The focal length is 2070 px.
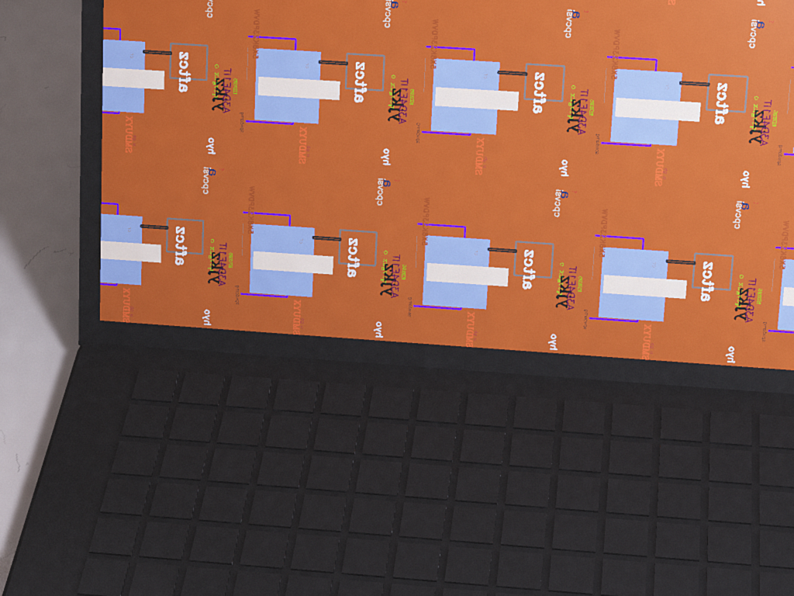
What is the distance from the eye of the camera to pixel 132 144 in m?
0.82

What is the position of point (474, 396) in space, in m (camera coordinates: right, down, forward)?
(0.031, 0.039, 0.818)

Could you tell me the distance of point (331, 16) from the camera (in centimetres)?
80.3

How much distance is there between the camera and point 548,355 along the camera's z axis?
32.42 inches

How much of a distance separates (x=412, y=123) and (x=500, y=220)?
2.03 inches

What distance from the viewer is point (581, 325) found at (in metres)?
0.82

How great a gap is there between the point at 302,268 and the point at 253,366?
0.04 m

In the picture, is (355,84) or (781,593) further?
(355,84)

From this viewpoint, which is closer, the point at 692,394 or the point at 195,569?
the point at 195,569

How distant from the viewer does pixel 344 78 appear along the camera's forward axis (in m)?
0.81

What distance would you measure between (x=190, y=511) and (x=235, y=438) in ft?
0.13

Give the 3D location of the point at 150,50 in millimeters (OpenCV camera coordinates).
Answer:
(-97, -97, 814)

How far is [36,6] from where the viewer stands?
101.9 cm

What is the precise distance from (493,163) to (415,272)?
0.177ft

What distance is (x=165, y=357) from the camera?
2.748 feet

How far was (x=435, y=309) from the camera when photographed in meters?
0.82
